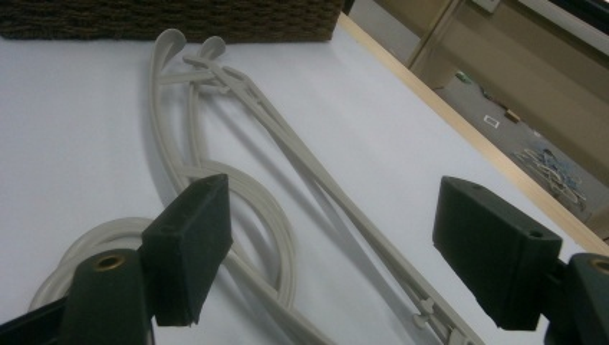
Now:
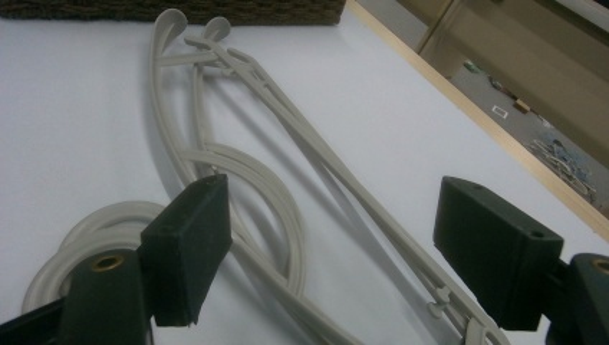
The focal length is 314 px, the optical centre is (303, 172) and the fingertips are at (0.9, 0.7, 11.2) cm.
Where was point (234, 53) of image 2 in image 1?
[230, 72]
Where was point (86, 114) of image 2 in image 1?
[86, 131]
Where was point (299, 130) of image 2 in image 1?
[291, 145]
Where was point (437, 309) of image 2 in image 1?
[421, 321]
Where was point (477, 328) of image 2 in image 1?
[459, 339]
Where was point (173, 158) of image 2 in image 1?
[170, 175]
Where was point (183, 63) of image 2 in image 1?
[181, 82]
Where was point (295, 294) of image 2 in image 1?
[285, 306]
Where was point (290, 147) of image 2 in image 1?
[282, 162]
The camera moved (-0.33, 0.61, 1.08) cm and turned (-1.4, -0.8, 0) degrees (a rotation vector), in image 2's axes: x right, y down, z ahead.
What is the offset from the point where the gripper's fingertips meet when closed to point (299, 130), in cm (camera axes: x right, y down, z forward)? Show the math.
In image 1: (291, 145)
Lens distortion: small
With the camera's turn undone = (291, 145) rotated by (1.4, 0.8, 0) degrees = (295, 137)
Parallax in y = 137 − 130 = 7 px, too small to triangulate
Estimated depth ≈ 26.7 cm
Right of the camera = (x − centre x) × depth ÷ focal length = (299 − 303) × 26.7 ÷ 314 = -0.3 cm
Down from the camera = (y − centre y) × depth ÷ focal length = (130 − 172) × 26.7 ÷ 314 = -3.6 cm
From the fingertips = (right, down, depth) − fingertips = (-0.3, -3.6, 26.7) − (0.9, 0.7, 11.2) = (-1.2, -4.3, 15.5) cm
Would the fingertips close on that exact spot? no
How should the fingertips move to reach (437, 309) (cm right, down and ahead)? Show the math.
In image 1: (421, 321)
Lens distortion: small
With the camera's turn undone = (421, 321) rotated by (1.4, 0.8, 0) degrees = (425, 312)
Parallax in x = 425 − 437 = -12 px
Pixels from centre = 425 − 303 = 122 px
Depth = (focal length × move right − pixels from centre × move ahead) ÷ parallax = (314 × (-0.33) − 122 × 1.08) ÷ (-12) = (-103.62 − 131.76) ÷ (-12) = -235.38 ÷ (-12) = 19.6 cm
Right of the camera = (x − centre x) × depth ÷ focal length = (437 − 303) × 19.6 ÷ 314 = 8.4 cm
Down from the camera = (y − centre y) × depth ÷ focal length = (309 − 172) × 19.6 ÷ 314 = 8.6 cm
From the fingertips = (right, down, depth) − fingertips = (8.4, 8.6, 19.6) − (0.9, 0.7, 11.2) = (7.5, 7.9, 8.4) cm
Would the fingertips close on that exact spot? no
